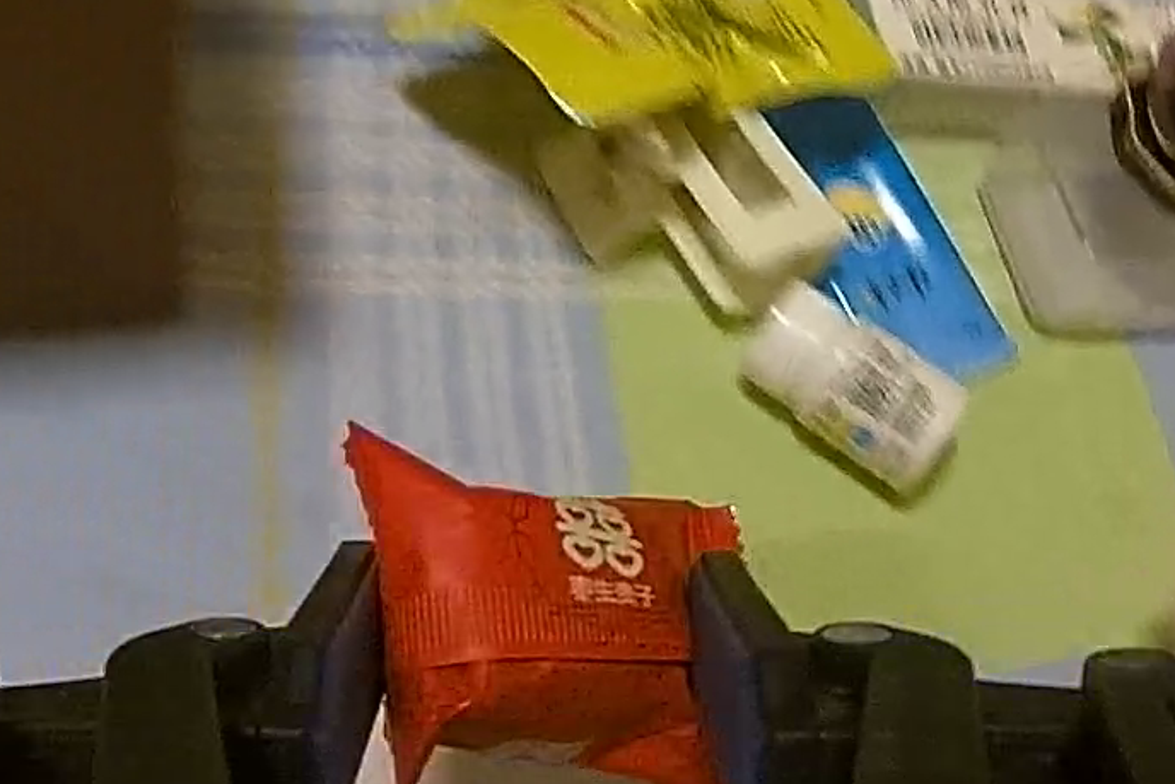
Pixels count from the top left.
Does the red snack packet seen at (533, 614) miss out on being the less distant of it and the small white bottle seen at (854, 381) from the lens?

no

Shove the small white bottle seen at (854, 381) toward the red snack packet seen at (533, 614): does it go right or left in this picture?

left

If you reflected this image in a mirror held along its side edge, would the reflection show the red snack packet seen at (533, 614) to the right or left of the small white bottle seen at (854, 381)?

right

Reading the image line by line, starting at the top like a page of text, which of the small white bottle seen at (854, 381) or the red snack packet seen at (533, 614) comes earlier?

the small white bottle

